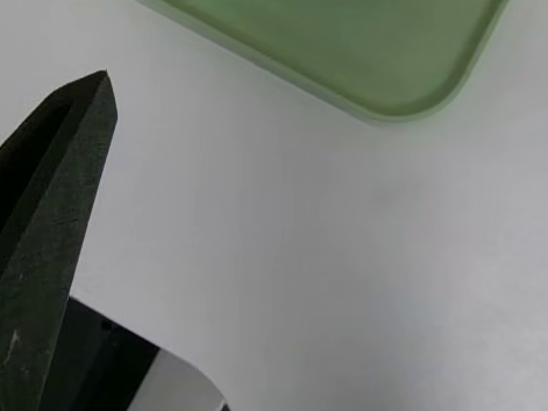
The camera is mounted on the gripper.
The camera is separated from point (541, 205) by 338 mm.
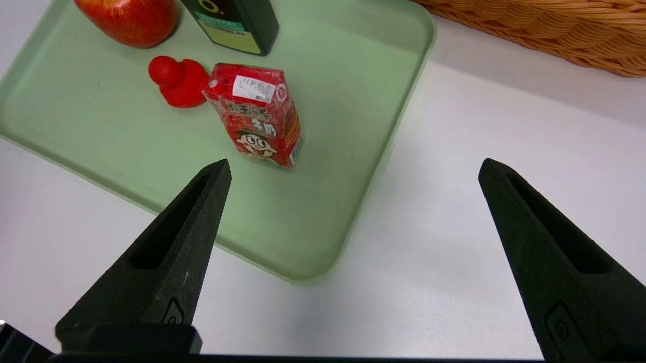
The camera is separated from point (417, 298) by 254 mm.
